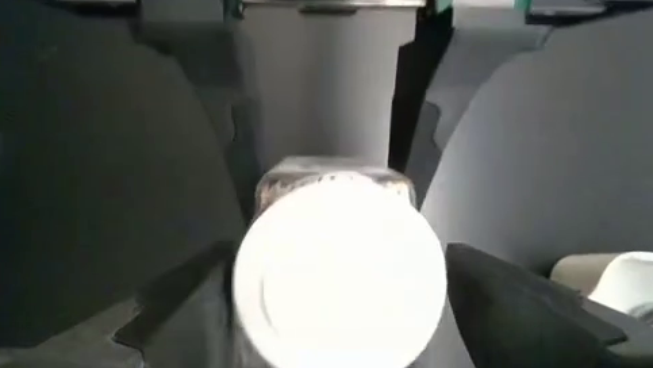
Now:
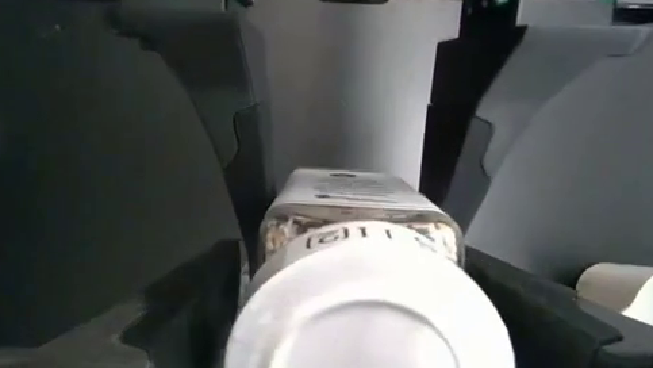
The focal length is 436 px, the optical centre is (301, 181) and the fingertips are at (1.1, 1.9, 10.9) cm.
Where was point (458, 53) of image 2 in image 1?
[411, 52]
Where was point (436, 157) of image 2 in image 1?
[398, 139]
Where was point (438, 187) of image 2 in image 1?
[401, 161]
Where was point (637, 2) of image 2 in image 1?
[550, 9]
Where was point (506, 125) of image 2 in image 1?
[449, 107]
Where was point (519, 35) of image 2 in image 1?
[451, 34]
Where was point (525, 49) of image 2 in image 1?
[456, 44]
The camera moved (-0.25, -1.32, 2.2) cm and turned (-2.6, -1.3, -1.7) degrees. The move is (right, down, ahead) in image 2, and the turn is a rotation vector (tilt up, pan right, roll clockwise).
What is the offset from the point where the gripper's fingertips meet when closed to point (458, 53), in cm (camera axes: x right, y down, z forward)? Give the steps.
Match in image 1: (411, 52)
Lens distortion: small
Without the rotation = (411, 52) rotated by (2.6, 1.3, 1.7) degrees = (427, 33)
Shift in x = 427 − 458 = -31 px
Pixels from centre = 427 − 301 = 126 px
Depth = (focal length × move right − pixels from centre × move ahead) / shift = (436 × (-0.25) − 126 × 2.2) / (-31) = (-109 − 277.2) / (-31) = -386.2 / (-31) = 12.5 cm
Right of the camera = (x − centre x) × depth / focal length = (458 − 301) × 12.5 / 436 = 4.5 cm
Down from the camera = (y − centre y) × depth / focal length = (53 − 181) × 12.5 / 436 = -3.7 cm
From the fingertips = (right, down, depth) − fingertips = (4.5, -3.7, 12.5) − (1.1, 1.9, 10.9) = (3.4, -5.6, 1.6) cm
Between the fingers? no
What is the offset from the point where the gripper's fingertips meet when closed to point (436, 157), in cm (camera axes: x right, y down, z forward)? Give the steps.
Match in image 1: (398, 139)
Lens distortion: small
Without the rotation = (398, 139) rotated by (2.6, 1.3, 1.7) degrees = (410, 122)
Shift in y = 122 − 157 = -35 px
Pixels from centre = 122 − 181 = -59 px
Depth = (focal length × move down − pixels from centre × move ahead) / shift = (436 × (-1.32) − (-59) × 2.2) / (-35) = (-575.52 − (-129.8)) / (-35) = -445.72 / (-35) = 12.7 cm
Right of the camera = (x − centre x) × depth / focal length = (436 − 301) × 12.7 / 436 = 3.9 cm
Down from the camera = (y − centre y) × depth / focal length = (157 − 181) × 12.7 / 436 = -0.7 cm
From the fingertips = (right, down, depth) − fingertips = (3.9, -0.7, 12.7) − (1.1, 1.9, 10.9) = (2.8, -2.6, 1.8) cm
Between the fingers? no
